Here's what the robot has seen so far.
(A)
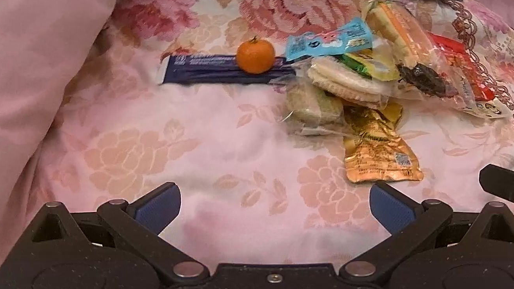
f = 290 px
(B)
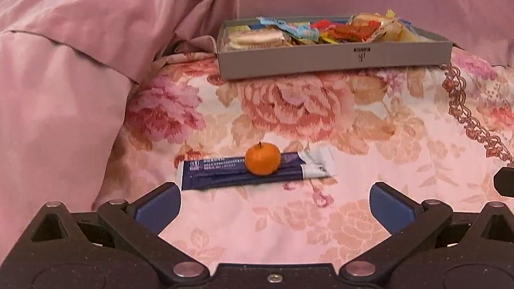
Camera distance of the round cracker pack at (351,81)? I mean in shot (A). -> 0.232 m
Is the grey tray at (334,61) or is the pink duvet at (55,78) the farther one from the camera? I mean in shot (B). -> the grey tray
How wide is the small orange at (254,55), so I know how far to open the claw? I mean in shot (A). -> 0.037 m
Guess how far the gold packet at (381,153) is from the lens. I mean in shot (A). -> 0.214 m
